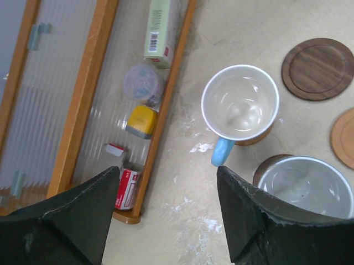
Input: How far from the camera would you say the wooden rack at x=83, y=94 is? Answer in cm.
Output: ~24.5 centimeters
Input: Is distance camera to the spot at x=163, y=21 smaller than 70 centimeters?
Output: yes
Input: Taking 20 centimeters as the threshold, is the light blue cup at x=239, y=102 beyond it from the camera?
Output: yes
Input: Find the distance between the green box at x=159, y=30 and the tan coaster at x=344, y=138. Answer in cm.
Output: ~30.3 centimeters
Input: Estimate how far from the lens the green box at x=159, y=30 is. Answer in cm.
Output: ~33.2 centimeters
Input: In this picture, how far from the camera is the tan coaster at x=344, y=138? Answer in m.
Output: ~0.281 meters
